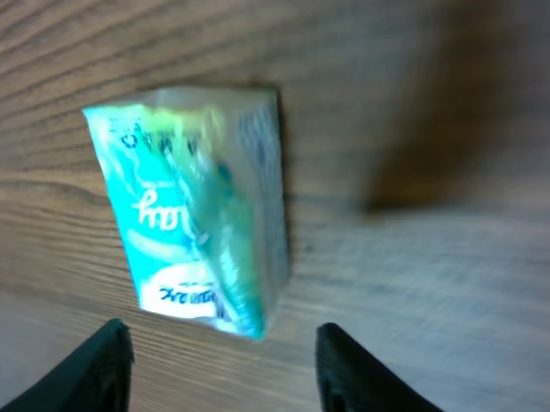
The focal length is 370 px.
Q1. How long is a straight line from the fingertips to the green packet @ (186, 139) (inches)?
A1. 2.0 inches

